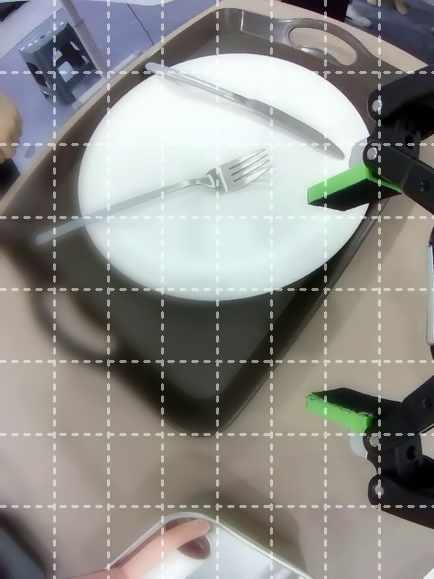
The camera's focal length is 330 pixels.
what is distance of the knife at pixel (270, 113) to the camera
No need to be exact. About 26 centimetres.
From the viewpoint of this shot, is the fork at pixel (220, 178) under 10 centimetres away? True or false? false
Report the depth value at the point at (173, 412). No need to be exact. That's 22 centimetres.
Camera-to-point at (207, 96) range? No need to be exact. Around 28 centimetres.
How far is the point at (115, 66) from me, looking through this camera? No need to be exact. 138 centimetres, roughly.
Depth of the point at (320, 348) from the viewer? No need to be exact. Maybe 23 centimetres.
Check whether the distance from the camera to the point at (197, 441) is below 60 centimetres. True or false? true
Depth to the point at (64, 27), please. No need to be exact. Around 108 centimetres.
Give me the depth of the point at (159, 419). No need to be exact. Roughly 24 centimetres from the viewpoint.
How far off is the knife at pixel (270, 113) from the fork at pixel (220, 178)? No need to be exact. Roughly 8 centimetres.
